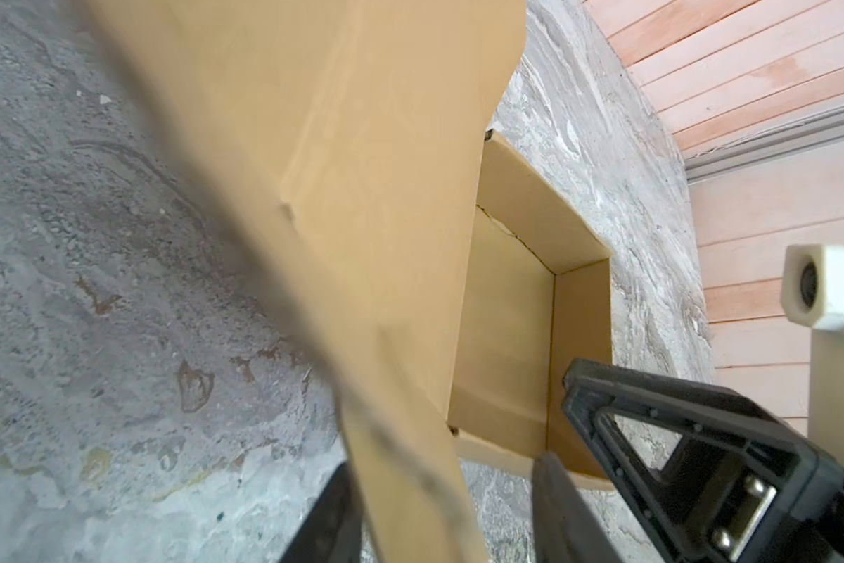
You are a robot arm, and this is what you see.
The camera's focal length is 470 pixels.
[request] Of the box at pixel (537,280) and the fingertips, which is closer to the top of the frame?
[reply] the box at pixel (537,280)
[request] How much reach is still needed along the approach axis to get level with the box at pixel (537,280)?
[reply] roughly 23.7 cm
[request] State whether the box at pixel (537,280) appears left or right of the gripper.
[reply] right
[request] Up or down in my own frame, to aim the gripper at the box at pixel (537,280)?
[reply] down
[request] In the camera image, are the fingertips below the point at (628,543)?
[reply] no
